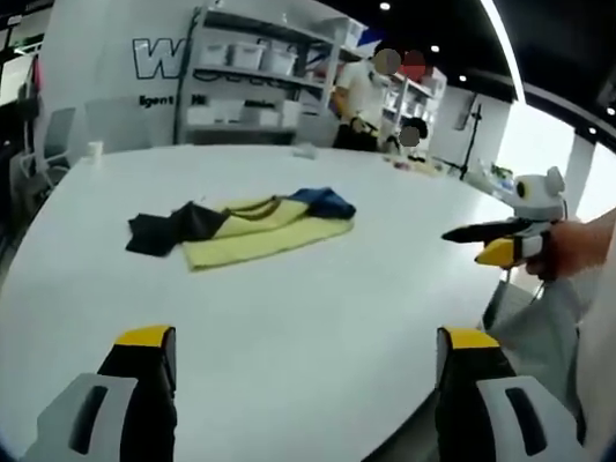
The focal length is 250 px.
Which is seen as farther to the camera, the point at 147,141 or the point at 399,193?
the point at 147,141

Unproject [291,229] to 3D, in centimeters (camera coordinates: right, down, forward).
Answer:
(-3.3, -0.4, 50.3)

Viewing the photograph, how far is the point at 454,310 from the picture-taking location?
1.203 ft

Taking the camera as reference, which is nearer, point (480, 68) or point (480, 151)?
point (480, 68)

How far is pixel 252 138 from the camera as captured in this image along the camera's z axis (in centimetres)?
266.9

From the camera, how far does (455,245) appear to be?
23.60 inches

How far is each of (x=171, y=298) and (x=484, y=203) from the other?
155.7 centimetres

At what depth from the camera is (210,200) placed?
1.817 ft

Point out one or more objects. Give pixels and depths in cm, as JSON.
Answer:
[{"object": "big white round-edged table", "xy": [282, 326], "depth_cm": 29.4}]

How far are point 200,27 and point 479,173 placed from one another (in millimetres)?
3608

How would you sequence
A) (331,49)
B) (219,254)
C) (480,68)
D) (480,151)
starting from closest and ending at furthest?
(219,254) → (331,49) → (480,68) → (480,151)

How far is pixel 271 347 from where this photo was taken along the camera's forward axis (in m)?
0.263

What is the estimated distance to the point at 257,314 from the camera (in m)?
0.302

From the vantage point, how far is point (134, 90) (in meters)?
1.703

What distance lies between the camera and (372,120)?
1654mm

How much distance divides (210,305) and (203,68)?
6.887 ft

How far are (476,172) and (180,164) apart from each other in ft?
11.211

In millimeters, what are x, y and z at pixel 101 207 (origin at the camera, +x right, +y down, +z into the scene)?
(-480, -49, 418)
